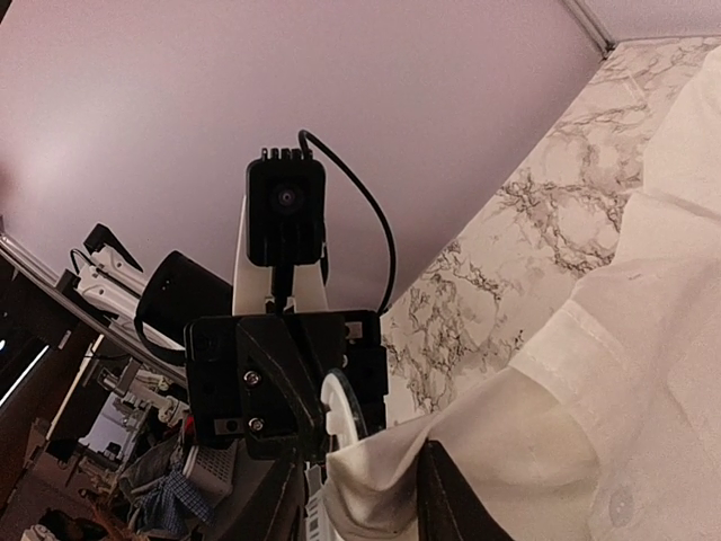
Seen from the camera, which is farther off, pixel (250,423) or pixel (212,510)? pixel (212,510)
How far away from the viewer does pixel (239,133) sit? 0.569 m
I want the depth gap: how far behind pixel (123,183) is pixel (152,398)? 0.637 m
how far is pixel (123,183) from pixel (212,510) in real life 0.619 m
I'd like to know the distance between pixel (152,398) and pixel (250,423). 1.309 m
